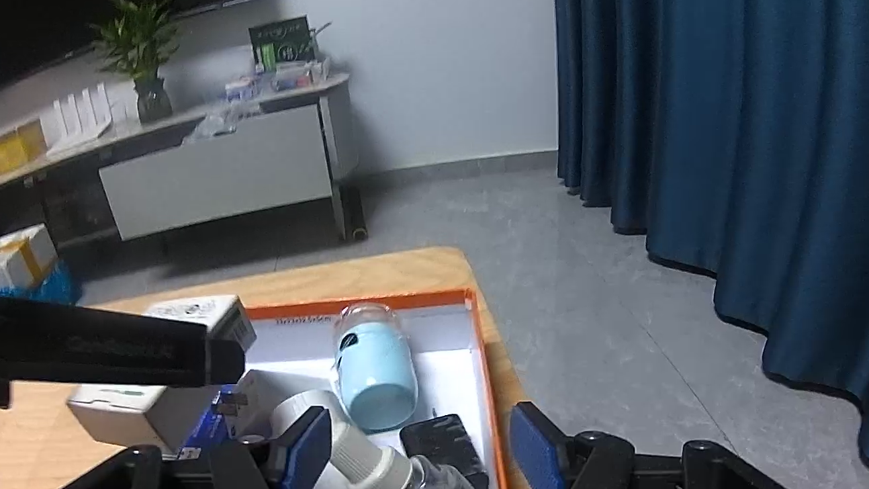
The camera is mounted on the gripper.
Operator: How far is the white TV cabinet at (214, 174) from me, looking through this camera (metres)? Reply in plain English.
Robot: The depth of the white TV cabinet at (214, 174) is 1.139 m.
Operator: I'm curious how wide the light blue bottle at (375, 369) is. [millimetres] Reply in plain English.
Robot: The light blue bottle at (375, 369) has a width of 44 mm.
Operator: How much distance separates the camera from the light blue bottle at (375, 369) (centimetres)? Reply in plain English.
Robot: The camera is separated from the light blue bottle at (375, 369) by 27.5 cm.
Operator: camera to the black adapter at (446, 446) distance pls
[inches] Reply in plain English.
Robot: From where the picture was taken, the black adapter at (446, 446) is about 9.8 in away.
